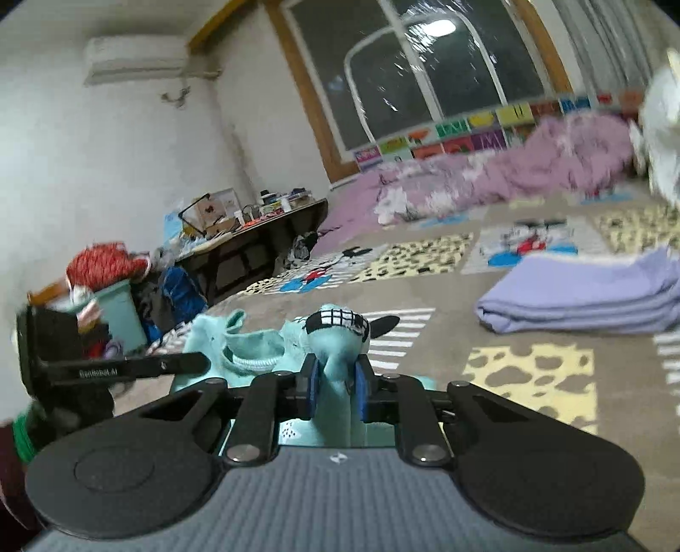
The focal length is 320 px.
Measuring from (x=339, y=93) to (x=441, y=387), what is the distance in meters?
1.886

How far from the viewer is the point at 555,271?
0.352 m

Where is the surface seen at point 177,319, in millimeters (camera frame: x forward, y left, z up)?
(1312, 722, -150)

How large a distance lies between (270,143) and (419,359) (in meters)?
2.132

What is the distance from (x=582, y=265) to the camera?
0.335 metres

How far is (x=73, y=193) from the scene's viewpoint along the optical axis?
1.292 m

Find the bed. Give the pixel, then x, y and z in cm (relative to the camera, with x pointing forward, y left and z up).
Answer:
(446, 289), at (52.2, -19.0, -0.4)

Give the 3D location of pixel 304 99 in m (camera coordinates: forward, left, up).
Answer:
(1.796, 0.203, 1.221)

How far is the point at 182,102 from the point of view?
73.82 inches

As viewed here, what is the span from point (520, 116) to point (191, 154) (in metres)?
2.073

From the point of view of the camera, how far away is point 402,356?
1.225ft

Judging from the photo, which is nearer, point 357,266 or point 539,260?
point 539,260

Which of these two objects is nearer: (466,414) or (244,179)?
(466,414)

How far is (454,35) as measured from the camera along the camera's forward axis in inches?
46.19

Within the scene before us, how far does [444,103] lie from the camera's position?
138.8 cm

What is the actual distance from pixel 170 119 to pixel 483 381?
240.1cm

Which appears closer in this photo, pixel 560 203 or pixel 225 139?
pixel 560 203

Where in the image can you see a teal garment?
(336, 340)

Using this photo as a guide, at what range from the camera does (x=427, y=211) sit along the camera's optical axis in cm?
125.8
